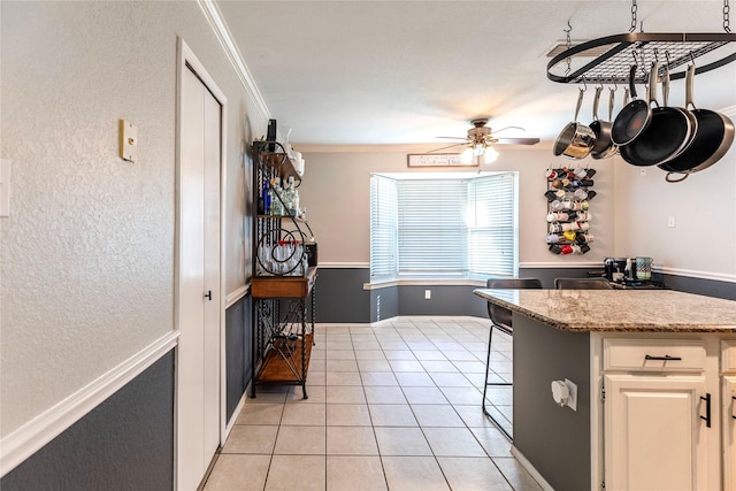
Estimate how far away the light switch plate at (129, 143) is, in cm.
107.2
